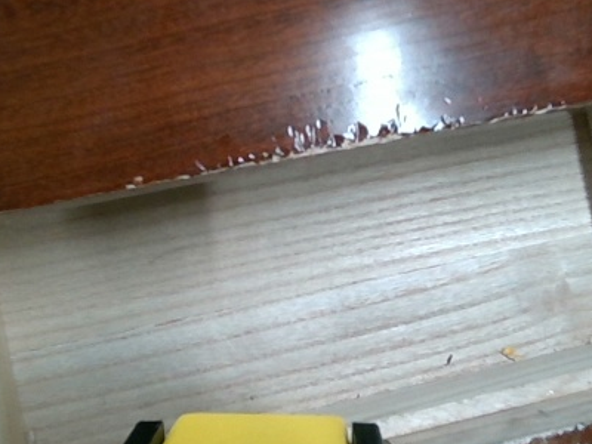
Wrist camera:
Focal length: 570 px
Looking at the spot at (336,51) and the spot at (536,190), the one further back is the spot at (536,190).
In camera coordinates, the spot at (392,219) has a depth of 11 inches.
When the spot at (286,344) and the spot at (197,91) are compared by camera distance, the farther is the spot at (286,344).
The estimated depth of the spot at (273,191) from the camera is 11 inches.
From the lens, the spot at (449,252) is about 11 inches away.
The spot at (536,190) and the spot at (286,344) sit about 6 inches from each other.
